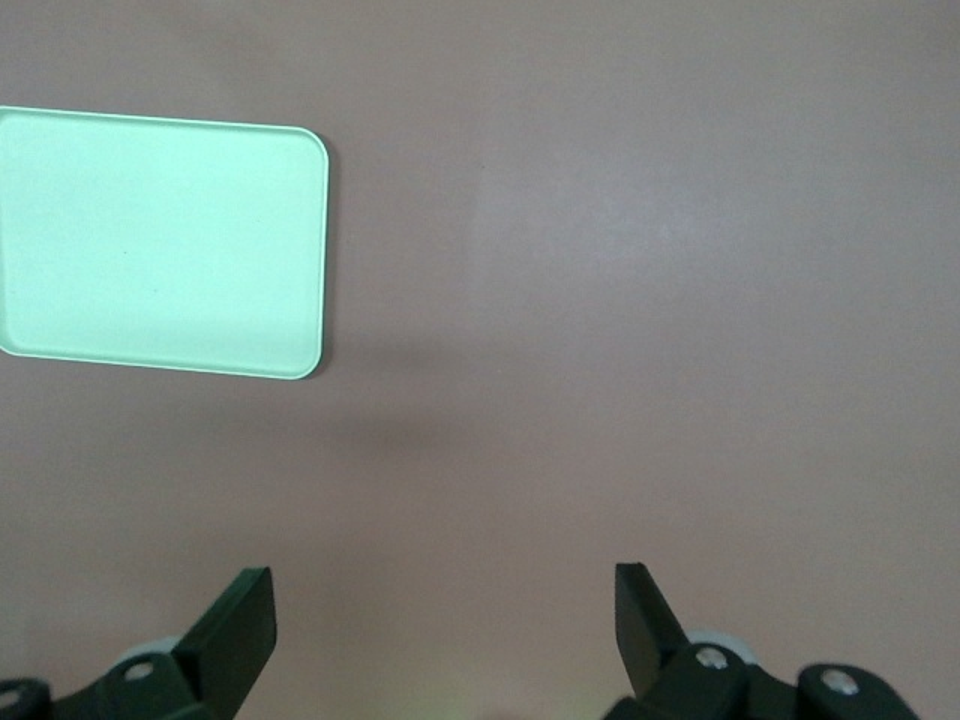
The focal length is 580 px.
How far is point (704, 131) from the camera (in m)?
0.584
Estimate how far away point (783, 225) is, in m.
0.595
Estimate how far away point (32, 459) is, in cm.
68.3
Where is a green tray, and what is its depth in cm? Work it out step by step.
Location: (161, 240)
Opposite edges: (151, 365), (168, 120)
Size in pixels = sqrt((168 - 151)^2 + (365 - 120)^2) = 246 px
Physical size: about 26.7 cm
Distance = focal length * physical size / size in pixels = 580 * 26.7 / 246 = 63.0 cm
